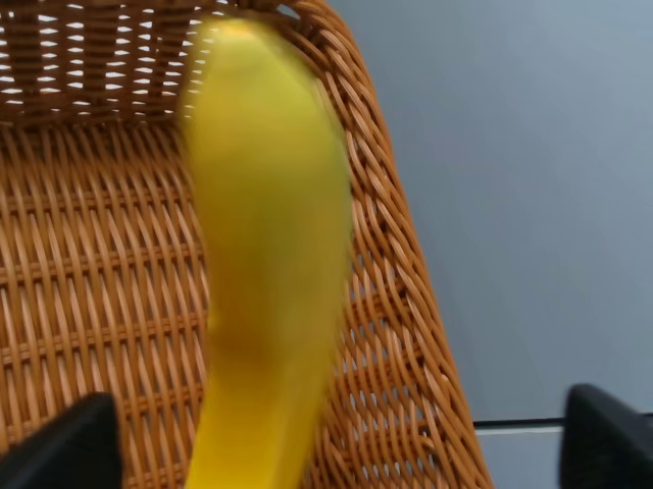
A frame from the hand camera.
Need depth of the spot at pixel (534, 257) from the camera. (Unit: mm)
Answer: Estimated at 388 mm.
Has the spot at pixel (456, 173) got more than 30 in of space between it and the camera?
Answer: No.
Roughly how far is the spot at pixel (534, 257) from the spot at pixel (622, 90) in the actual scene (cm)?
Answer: About 11.1 cm.
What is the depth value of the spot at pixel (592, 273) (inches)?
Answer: Roughly 14.7 in.
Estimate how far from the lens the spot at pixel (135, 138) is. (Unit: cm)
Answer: I'd estimate 27.3 cm.
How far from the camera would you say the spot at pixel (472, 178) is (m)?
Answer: Close to 0.398 m.
